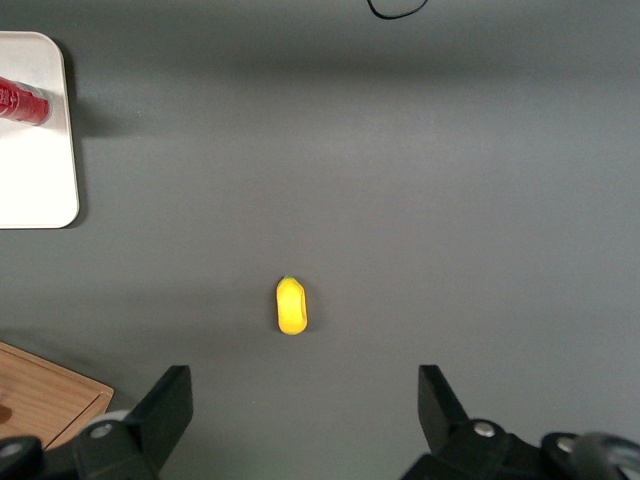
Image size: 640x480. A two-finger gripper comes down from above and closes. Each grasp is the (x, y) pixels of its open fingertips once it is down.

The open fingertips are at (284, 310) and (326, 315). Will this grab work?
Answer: No

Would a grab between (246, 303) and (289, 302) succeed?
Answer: No

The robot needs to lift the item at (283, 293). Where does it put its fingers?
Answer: [[272, 305], [312, 301]]

